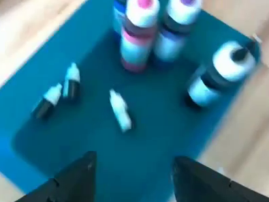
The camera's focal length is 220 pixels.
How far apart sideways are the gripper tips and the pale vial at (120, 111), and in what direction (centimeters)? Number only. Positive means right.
-0.4
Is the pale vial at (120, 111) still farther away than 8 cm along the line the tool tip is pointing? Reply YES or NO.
YES
